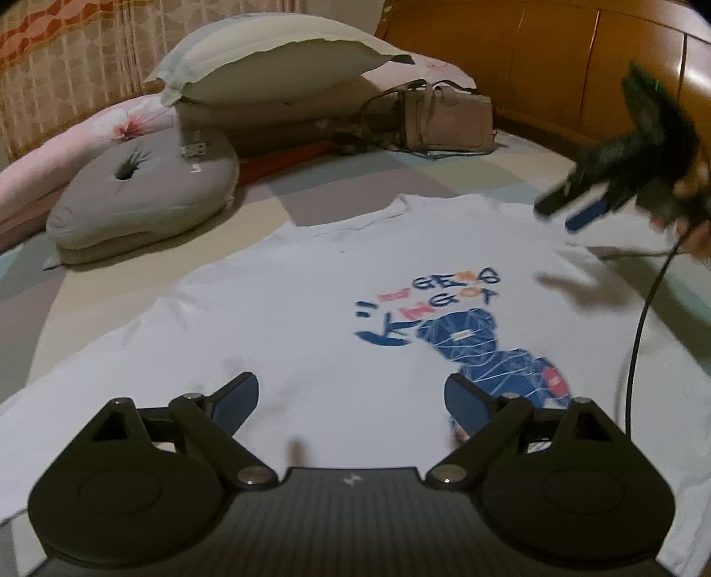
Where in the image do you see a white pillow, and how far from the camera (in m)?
[267, 62], 0.399 m

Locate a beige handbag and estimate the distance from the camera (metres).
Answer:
(445, 120), 0.589 metres

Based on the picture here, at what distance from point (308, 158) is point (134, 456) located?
1.992 ft

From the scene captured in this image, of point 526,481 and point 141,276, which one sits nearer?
point 526,481

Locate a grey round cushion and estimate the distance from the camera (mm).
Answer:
(147,195), 352 mm

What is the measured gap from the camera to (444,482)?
2.28 inches

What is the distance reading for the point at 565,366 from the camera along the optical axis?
0.698ft

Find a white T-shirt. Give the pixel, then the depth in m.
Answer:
[311, 302], 0.281 m

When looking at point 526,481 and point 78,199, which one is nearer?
point 526,481

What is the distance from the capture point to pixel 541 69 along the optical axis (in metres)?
0.636

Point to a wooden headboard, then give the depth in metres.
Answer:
(556, 58), 0.577 metres

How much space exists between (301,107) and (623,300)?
2.093 feet

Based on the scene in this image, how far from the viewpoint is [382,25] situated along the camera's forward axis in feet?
3.946

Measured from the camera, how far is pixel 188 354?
0.239 m

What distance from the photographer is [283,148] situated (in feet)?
2.024

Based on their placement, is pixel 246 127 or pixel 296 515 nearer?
pixel 296 515

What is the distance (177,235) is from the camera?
0.396m

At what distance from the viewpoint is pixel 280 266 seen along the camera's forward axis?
1.053 feet

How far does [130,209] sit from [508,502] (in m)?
0.445

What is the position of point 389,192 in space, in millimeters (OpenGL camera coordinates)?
(54, 151, -452)

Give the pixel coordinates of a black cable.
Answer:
(639, 329)

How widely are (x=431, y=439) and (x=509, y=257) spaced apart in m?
0.221

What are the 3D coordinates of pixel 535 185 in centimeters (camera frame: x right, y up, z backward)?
(32.4, 20.0, -49.5)
